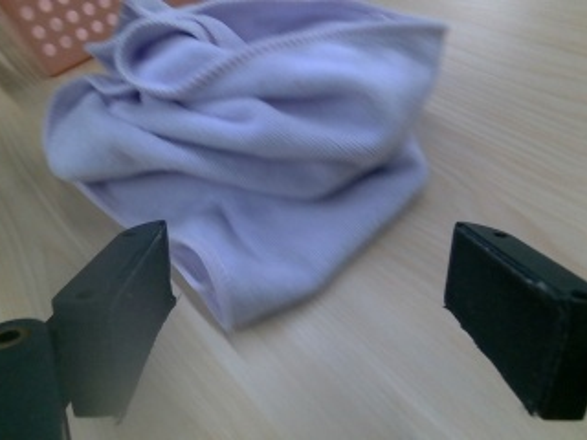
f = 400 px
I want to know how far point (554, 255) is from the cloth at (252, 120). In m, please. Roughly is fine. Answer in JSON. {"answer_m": 0.15}
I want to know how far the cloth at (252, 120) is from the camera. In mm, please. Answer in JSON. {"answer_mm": 180}
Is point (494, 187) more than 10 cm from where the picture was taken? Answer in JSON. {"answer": true}
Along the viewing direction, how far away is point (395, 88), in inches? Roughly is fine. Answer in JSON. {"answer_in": 7}
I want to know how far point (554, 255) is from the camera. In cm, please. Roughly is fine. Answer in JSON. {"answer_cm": 18}
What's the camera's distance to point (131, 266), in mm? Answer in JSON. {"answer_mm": 78}
